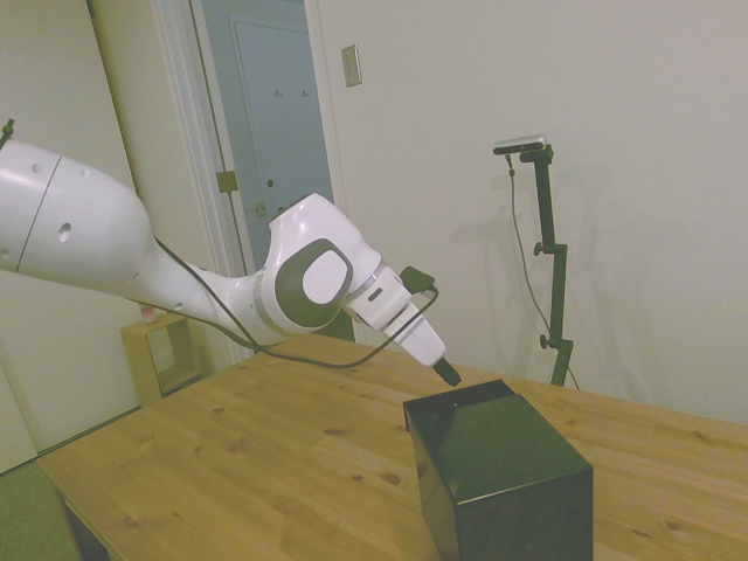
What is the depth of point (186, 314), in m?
0.542
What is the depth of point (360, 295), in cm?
58.2
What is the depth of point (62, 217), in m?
0.365
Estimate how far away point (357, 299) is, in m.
0.585
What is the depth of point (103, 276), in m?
0.404
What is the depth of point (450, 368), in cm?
65.1
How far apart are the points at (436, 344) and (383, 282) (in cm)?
10.1
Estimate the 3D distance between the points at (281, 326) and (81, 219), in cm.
22.2
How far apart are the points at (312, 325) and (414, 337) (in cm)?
12.5
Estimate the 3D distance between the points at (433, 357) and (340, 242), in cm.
18.0
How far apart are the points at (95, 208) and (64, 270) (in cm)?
5.8
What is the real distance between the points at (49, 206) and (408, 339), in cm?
37.5
